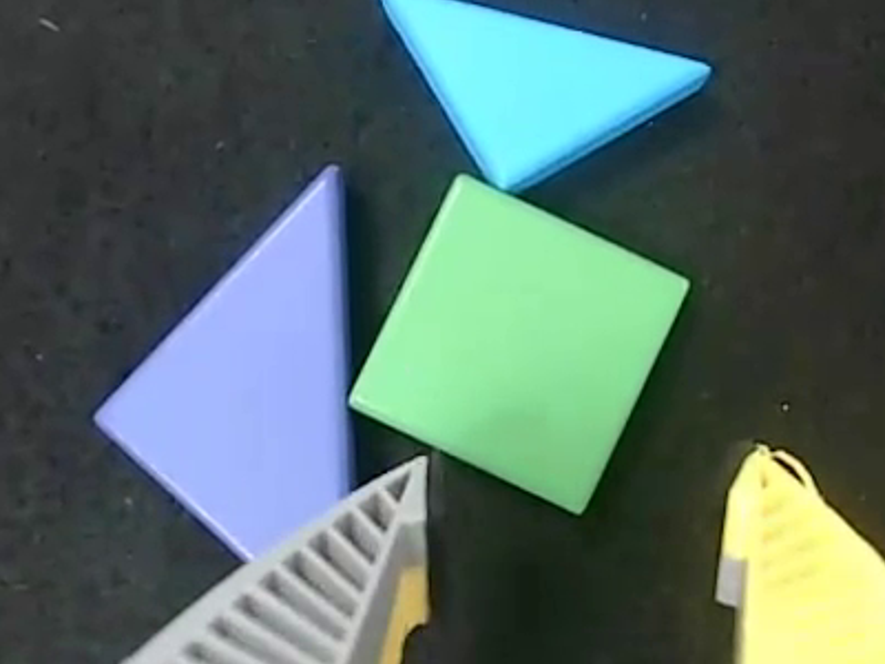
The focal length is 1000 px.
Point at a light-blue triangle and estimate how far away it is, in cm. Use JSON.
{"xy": [545, 85], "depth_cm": 13.6}
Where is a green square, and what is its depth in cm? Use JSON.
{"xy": [523, 339], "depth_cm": 13.2}
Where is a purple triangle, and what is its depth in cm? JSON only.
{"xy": [257, 395], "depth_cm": 13.2}
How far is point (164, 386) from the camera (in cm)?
13.2
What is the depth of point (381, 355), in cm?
13.2
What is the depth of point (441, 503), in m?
0.137
